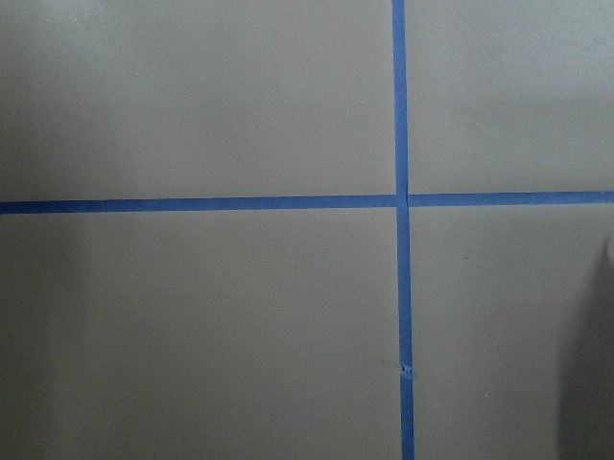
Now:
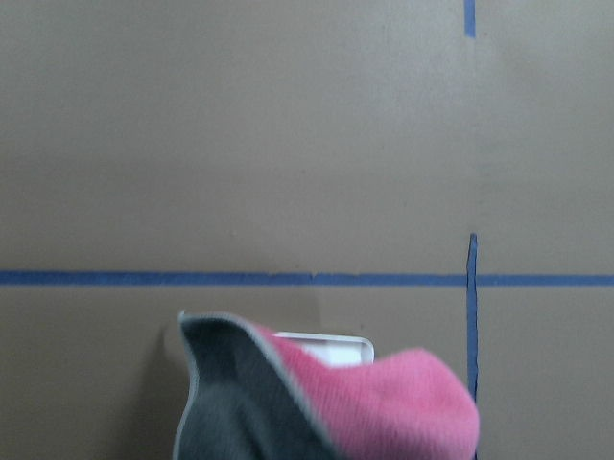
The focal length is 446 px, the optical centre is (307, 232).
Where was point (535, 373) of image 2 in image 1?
out of view
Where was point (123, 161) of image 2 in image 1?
[562, 97]
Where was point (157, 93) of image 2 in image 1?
[586, 34]
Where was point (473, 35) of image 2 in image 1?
out of view
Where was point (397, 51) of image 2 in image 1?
out of view
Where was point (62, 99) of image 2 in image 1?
[509, 48]
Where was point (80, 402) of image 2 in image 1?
[542, 303]
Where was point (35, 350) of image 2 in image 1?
[504, 260]
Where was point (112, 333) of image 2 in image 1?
[564, 247]
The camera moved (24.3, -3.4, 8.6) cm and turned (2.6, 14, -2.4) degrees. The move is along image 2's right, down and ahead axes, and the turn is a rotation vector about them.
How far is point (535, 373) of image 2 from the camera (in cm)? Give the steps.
Same point in image 1: out of view, so can't triangulate
Depth ≈ 37.3 cm
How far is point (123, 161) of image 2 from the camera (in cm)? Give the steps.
Same point in image 1: (562, 97)
Lens distortion: small
Without the rotation = (562, 97) rotated by (-2.6, -14, 2.4) degrees = (435, 138)
Shift in x = 435 − 123 = 312 px
Pixels from centre = 435 − 307 = 128 px
Depth = (focal length × move right − pixels from centre × move ahead) / shift = (446 × 24.3 − 128 × 8.6) / 312 = (10837.8 − 1100.8) / 312 = 9737 / 312 = 31.2 cm
